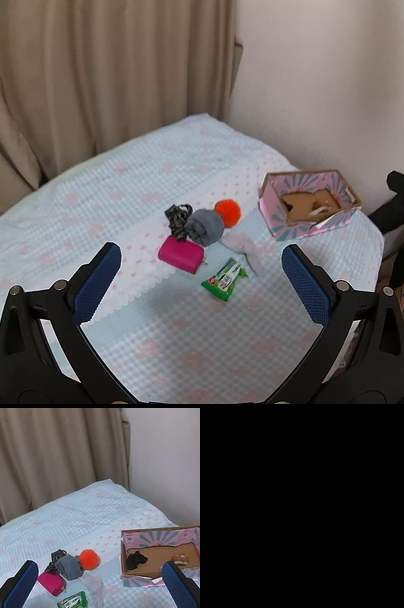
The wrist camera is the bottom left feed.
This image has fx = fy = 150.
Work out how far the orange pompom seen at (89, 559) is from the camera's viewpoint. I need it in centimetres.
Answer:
~50.4 centimetres.
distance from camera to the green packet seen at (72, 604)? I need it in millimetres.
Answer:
~402 millimetres.
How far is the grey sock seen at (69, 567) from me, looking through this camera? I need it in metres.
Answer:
~0.480 metres.
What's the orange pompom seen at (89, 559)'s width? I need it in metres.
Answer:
~0.071 metres.
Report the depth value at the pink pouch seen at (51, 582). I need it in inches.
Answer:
~18.3 inches.
